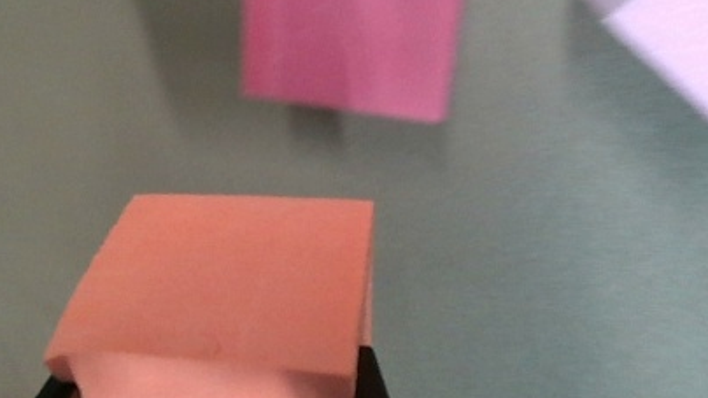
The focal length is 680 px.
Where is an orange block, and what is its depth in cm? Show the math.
Pixel: (214, 326)
Edge pixels: (51, 371), (354, 379)
Span in pixels = sqrt((354 - 51)**2 + (379 - 371)**2) = 303 px
Actual span ~ 5.9 cm
Depth = focal length * actual span / span in pixels = 680 * 5.9 / 303 = 13.2 cm
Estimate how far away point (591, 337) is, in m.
0.264
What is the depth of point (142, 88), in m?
0.281
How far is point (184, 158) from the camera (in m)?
0.288
